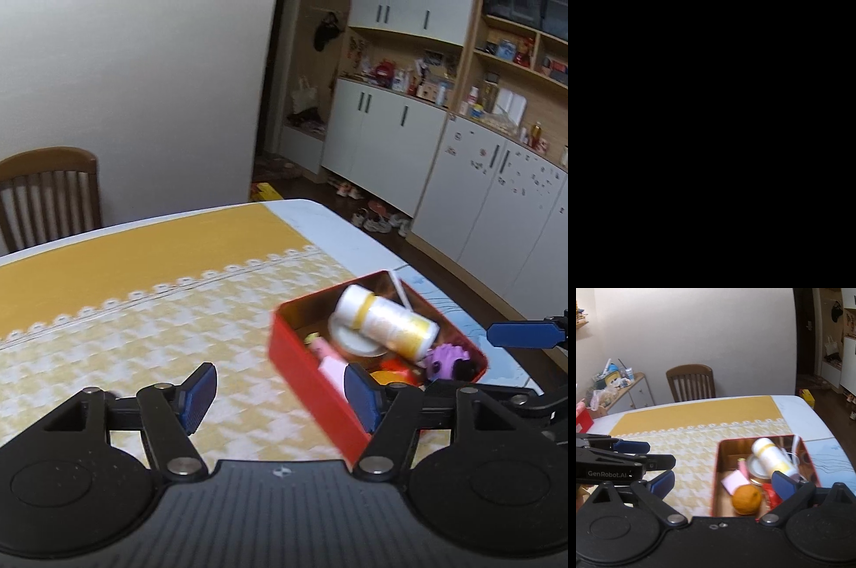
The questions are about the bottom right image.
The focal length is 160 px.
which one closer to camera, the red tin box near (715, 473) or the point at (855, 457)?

The red tin box near (715, 473)

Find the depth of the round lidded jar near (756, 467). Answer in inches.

About 12.1 inches

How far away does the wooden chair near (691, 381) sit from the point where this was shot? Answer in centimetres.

About 123.9 centimetres

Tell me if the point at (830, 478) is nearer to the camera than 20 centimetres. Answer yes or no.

No

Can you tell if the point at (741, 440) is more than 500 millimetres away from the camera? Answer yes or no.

No

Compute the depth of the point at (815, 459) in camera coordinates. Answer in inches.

About 13.0 inches

